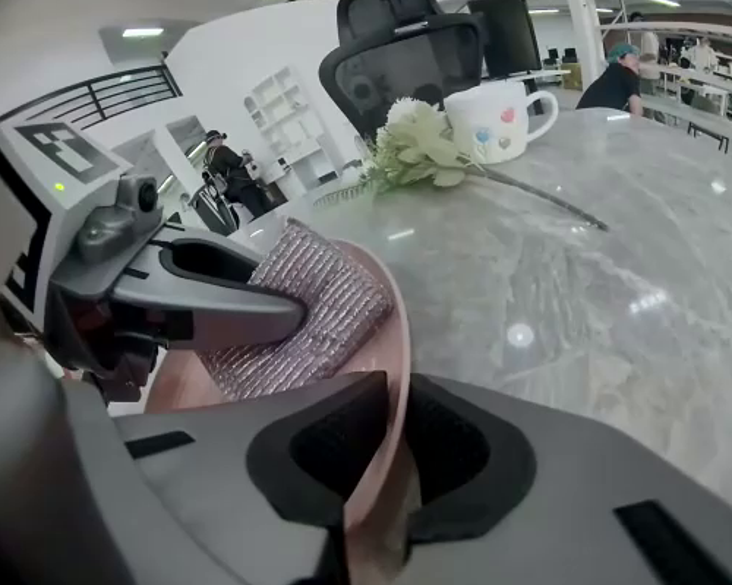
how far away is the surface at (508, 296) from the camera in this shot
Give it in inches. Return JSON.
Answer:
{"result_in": 4.6}
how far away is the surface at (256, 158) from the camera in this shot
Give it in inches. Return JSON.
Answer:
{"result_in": 123.7}
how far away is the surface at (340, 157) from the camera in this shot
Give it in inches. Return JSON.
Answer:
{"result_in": 122.4}
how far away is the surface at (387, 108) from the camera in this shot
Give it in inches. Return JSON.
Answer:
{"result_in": 20.6}
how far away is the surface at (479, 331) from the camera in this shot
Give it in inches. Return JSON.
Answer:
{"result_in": 4.6}
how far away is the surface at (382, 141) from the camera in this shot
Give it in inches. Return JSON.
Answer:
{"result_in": 10.7}
